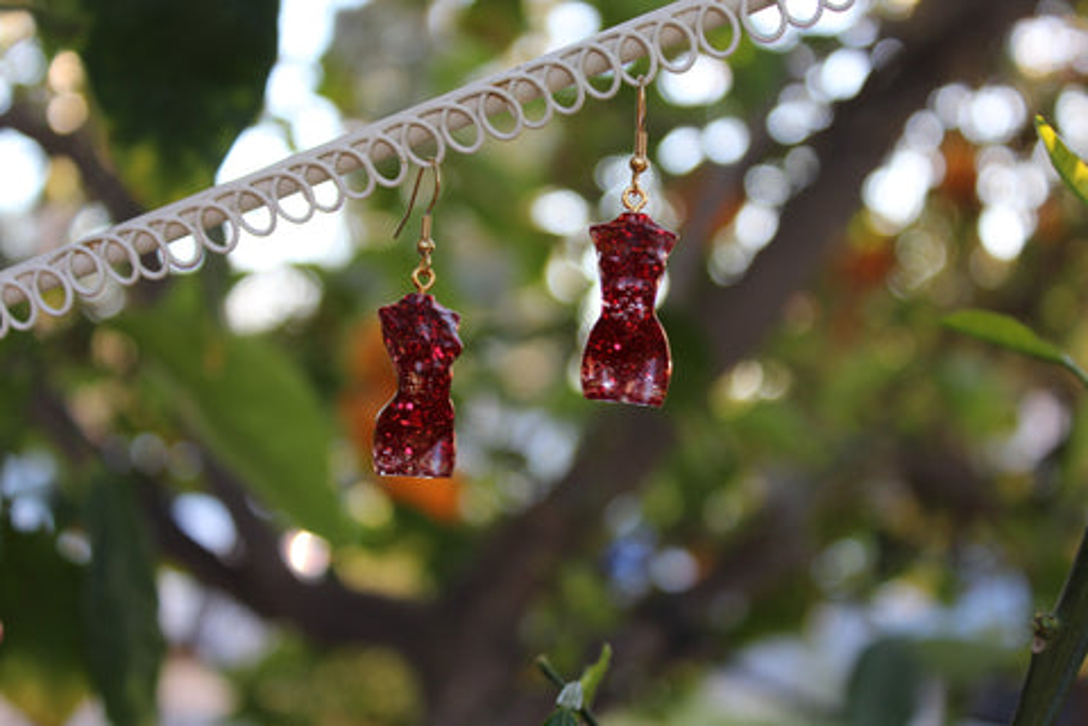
From where this photo was taken, how far away is the gold ear wire at (638,157) (meters)? Number only.
0.23

How far into the scene is the red glitter earring at (629,298), counting from the camera (meters)? Number only.
0.23

Give me the direct distance from the gold ear wire at (638,157) to the red glitter earring at (629,298). Report lengths in meters. Number only.
0.02

Let me know the depth of pixel (486,100). Report lengths in meters. Number only.
0.22

